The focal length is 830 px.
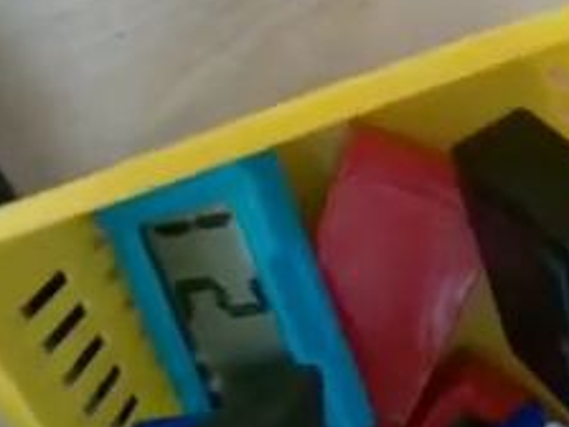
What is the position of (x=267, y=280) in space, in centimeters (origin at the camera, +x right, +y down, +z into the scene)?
(-0.2, 1.2, 14.8)

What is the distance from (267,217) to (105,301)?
0.039 meters

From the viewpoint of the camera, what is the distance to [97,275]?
0.164 metres

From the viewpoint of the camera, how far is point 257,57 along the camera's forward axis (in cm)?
16.9

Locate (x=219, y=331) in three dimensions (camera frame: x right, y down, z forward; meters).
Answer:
(-0.011, 0.022, 0.155)

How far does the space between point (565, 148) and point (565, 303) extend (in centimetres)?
2.7

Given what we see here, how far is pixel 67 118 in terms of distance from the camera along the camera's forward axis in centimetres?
18.0

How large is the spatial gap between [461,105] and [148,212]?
6.3 centimetres

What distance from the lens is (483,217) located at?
144 mm

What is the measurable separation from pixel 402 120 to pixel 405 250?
27mm

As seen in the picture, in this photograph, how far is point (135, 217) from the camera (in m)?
0.154

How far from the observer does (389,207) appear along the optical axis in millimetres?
156

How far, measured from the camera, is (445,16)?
16.0cm

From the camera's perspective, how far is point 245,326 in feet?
0.501

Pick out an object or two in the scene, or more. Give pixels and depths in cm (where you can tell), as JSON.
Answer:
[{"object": "red block", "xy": [389, 278], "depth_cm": 15.8}, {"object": "yellow basket", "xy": [46, 316]}, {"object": "black timer", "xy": [555, 265], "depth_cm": 12.2}]
